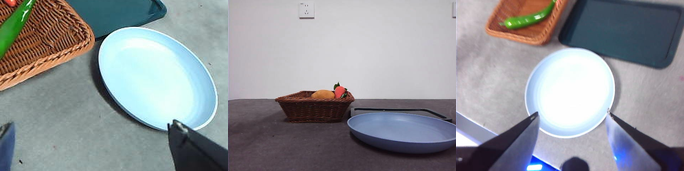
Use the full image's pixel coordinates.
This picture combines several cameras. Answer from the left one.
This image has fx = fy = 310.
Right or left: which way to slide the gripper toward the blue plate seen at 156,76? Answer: Right.
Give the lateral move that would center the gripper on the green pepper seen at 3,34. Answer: 4.5 inches left.
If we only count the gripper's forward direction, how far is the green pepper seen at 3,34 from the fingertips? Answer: 10.8 inches.
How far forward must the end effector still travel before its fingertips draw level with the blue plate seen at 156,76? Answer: 14.0 inches.
